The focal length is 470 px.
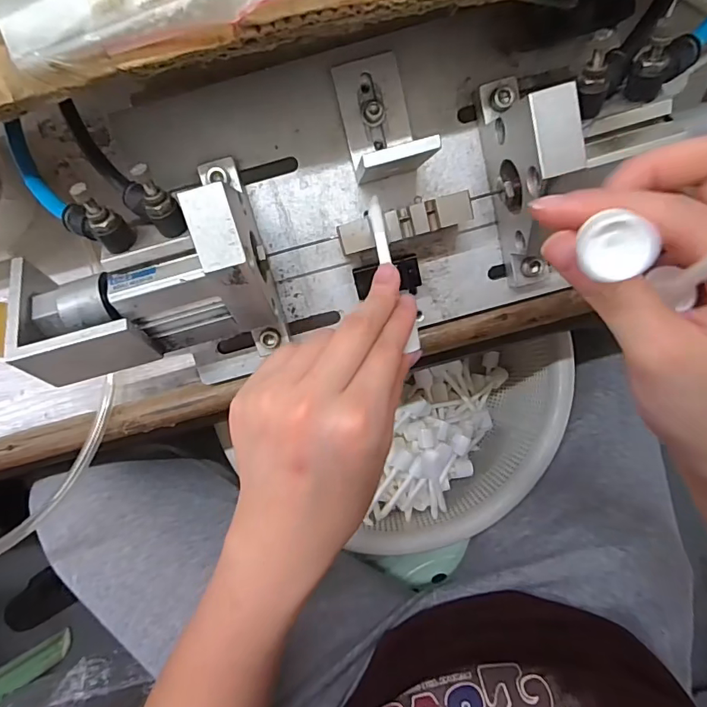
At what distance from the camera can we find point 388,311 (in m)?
0.228

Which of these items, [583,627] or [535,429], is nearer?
[583,627]

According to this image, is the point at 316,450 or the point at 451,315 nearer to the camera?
the point at 316,450

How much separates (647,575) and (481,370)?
10.30 inches

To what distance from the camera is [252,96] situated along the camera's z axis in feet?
0.838

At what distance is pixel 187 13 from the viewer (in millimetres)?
168

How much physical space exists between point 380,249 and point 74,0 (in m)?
0.157

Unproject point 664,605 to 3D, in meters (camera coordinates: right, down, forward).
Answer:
(0.257, 0.209, 0.390)

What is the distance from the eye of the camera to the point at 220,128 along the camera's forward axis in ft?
0.849

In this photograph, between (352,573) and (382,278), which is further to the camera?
(352,573)

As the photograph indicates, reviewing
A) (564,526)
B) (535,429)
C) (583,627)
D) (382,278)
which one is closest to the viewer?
(382,278)

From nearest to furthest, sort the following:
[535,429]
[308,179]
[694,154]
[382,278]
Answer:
[694,154], [382,278], [308,179], [535,429]

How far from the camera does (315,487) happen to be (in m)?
0.192

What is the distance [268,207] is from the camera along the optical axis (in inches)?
10.61

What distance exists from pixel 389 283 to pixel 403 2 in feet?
0.377

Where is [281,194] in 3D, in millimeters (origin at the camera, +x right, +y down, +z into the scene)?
(-42, -91, 268)

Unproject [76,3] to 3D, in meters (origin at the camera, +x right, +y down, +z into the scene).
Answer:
(-0.101, -0.127, 0.170)

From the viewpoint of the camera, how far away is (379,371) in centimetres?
20.1

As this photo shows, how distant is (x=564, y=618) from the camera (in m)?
0.383

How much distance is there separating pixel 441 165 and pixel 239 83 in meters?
0.119

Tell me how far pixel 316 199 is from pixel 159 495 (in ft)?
0.885

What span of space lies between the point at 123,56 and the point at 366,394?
0.161 m

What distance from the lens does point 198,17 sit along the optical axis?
170 millimetres
